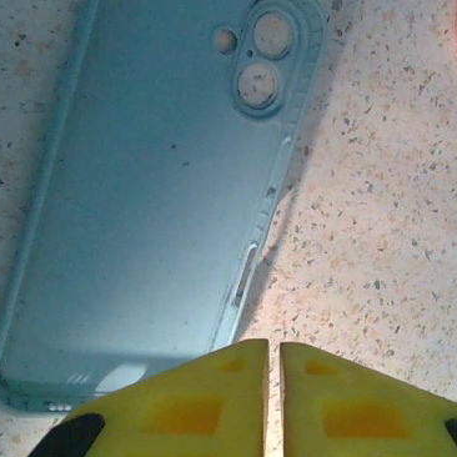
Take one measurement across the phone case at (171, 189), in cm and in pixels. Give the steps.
Physical size ~ 7.9 cm
Edge pixels: (46, 152), (270, 218)
Size in the image = sqrt((270 - 46)**2 + (218 - 152)**2) = 234 px
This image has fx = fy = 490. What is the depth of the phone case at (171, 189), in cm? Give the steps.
Depth = focal length * physical size / size in the image = 490 * 7.9 / 234 = 16.5 cm
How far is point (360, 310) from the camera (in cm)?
21.3
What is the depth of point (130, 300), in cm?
16.1
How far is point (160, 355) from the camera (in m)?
0.17
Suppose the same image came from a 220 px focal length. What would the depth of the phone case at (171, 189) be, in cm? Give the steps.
Depth = focal length * physical size / size in the image = 220 * 7.9 / 234 = 7.4 cm
